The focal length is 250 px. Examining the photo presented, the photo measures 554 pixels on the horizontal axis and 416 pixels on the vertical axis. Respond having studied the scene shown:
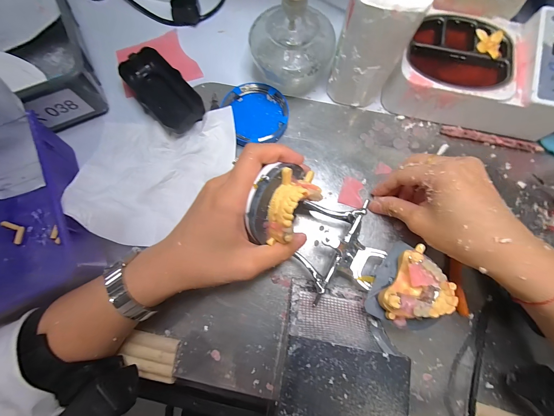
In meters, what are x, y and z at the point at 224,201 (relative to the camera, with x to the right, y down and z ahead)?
(-0.038, -0.005, 0.179)

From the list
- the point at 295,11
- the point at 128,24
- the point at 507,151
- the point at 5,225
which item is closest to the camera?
the point at 295,11

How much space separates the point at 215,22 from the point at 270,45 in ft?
0.440

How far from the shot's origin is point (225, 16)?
33.8cm

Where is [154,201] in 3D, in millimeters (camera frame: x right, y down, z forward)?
(-134, -8, 271)

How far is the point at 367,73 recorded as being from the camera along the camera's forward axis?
252 mm

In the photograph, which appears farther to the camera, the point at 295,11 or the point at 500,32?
the point at 500,32

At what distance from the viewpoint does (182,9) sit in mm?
329

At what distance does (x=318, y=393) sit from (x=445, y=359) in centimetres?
16.0

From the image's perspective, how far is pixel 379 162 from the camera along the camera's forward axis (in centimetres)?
28.9

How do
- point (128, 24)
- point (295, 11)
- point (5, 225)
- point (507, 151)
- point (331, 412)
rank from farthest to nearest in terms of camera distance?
point (128, 24)
point (507, 151)
point (5, 225)
point (295, 11)
point (331, 412)

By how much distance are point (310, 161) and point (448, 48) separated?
0.191 m

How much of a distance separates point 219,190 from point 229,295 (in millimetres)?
126

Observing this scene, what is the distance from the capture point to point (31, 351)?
18.1 centimetres

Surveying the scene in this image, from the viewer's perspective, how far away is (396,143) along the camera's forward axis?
29.7 cm

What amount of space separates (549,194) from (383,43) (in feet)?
0.837

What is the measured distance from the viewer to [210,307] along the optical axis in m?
0.252

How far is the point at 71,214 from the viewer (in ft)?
0.716

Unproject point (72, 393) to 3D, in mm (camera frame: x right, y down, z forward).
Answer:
(-159, 144, 193)

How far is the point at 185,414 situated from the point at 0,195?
1.552ft

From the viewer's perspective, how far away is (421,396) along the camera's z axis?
23.4 cm

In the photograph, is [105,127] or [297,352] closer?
[297,352]

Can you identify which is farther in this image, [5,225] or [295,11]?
[5,225]
